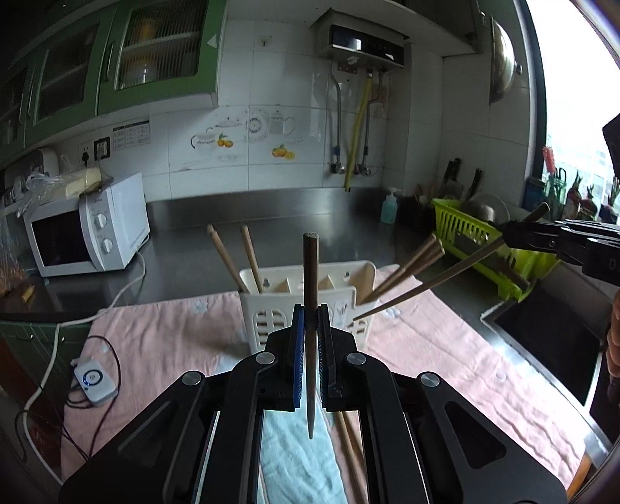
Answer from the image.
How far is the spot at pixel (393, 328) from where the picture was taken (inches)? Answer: 16.5
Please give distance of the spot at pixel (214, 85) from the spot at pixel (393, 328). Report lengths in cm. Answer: 70.8
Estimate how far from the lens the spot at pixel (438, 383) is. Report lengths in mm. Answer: 61
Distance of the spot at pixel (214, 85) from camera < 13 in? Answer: no
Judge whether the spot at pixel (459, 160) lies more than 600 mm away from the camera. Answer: yes
